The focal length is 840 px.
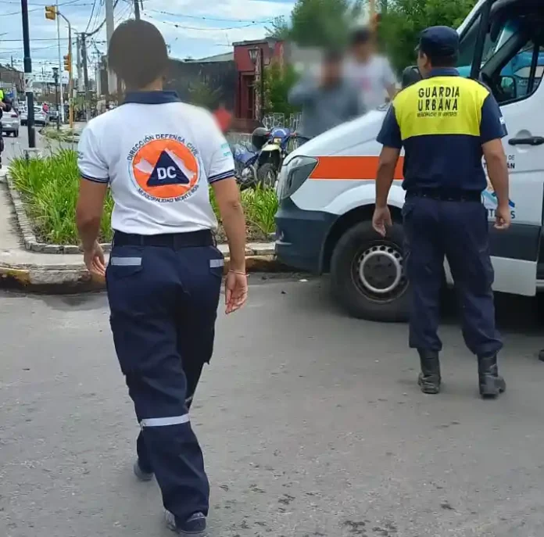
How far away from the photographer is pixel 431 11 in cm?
1659

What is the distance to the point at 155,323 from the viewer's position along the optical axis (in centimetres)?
287

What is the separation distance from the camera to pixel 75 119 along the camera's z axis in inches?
2375

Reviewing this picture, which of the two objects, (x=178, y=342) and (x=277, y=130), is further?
(x=277, y=130)

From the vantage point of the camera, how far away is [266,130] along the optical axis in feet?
44.0

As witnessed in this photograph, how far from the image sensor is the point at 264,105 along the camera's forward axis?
23922mm

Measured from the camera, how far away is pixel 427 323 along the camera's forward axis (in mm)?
4477

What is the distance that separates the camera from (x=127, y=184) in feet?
9.38

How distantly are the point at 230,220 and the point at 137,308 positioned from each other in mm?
453

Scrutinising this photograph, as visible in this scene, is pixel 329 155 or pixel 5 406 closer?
pixel 5 406

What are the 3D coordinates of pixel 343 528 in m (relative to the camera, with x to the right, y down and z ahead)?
(0.27, 0.96, 3.12)

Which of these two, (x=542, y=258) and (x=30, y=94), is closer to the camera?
(x=542, y=258)

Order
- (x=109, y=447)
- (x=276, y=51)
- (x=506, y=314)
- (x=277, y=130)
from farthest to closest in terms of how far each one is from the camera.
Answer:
(x=276, y=51) → (x=277, y=130) → (x=506, y=314) → (x=109, y=447)

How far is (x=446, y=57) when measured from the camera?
426 cm

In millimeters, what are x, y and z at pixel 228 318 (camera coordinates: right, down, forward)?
(-318, 366, 6168)

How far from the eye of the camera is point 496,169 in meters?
4.18

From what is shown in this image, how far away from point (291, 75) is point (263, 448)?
21.8ft

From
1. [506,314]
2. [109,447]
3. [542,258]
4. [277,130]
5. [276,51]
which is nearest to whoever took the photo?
[109,447]

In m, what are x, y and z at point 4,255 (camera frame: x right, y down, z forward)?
(-2.43, -0.11, 7.64)

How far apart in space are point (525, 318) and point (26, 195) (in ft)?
23.8

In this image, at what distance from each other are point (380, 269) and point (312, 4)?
1035 centimetres

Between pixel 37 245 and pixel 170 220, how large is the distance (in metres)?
5.33

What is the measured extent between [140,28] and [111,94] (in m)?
0.38
